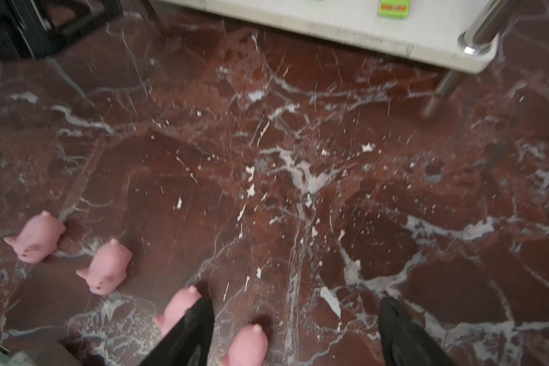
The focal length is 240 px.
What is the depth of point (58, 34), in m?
0.190
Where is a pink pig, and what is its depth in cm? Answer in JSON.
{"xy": [34, 243], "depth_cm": 24.9}
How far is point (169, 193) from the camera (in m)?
0.283
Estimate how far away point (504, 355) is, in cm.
20.5
